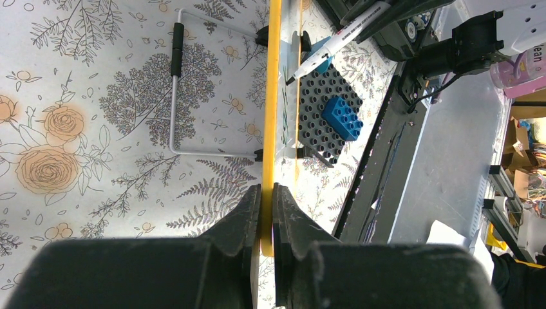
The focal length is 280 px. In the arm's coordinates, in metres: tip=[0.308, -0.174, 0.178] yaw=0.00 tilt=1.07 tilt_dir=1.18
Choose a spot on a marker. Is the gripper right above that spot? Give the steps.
Marker: pixel (348, 33)
Spot straight below the gripper: (180, 185)
Gap right in the image ≈ 0.056 m
Gap up in the image ≈ 0.102 m
Image right, in the arm's axes = (cos(yaw), sin(yaw)) = (cos(0.00), sin(0.00)) = (1.000, 0.000)
Image up, in the arm's axes = (-sin(yaw), cos(yaw)) = (0.000, 1.000)
Move = gap right × image right + gap up × image up = 0.056 × (1.000, 0.000) + 0.102 × (0.000, 1.000) = (0.056, 0.102) m
Target = tip + move = (0.308, -0.174) + (0.056, 0.102) = (0.364, -0.072) m
Length of the move = √(0.056² + 0.102²) = 0.116 m
Lined up (within 0.02 m)? 0.116 ≥ 0.02, so no
